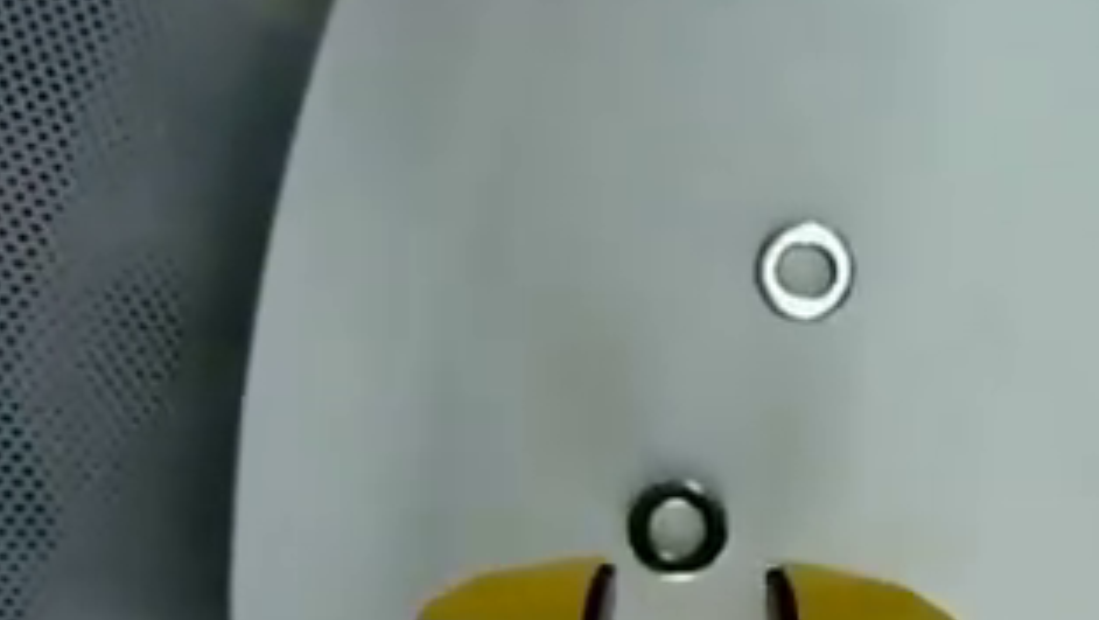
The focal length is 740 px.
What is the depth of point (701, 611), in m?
0.128
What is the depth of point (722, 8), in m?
0.153
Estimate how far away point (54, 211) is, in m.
0.121
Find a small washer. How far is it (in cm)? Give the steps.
Position in the image: (799, 306)
Edge pixels: (805, 222), (805, 320)
Span in pixels = 320 - 222 = 98 px
True span ≈ 1.9 cm
Distance from the camera = focal length * true span / span in pixels = 740 * 1.9 / 98 = 14.3 cm
